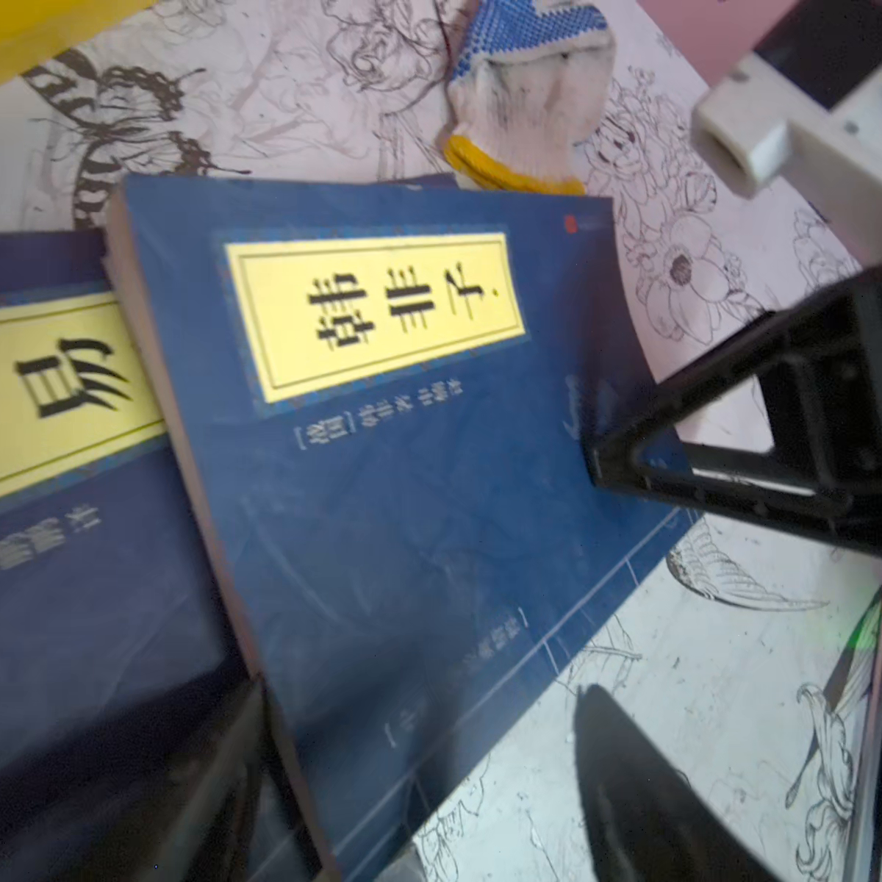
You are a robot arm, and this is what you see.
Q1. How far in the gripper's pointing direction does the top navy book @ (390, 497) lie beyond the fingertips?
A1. About 38 mm.

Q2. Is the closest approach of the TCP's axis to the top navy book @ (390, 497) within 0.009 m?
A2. No

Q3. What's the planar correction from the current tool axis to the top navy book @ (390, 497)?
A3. 6 mm left; 21 mm up.

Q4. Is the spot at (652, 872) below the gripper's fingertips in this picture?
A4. Yes.

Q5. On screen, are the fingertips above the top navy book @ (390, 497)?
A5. No.

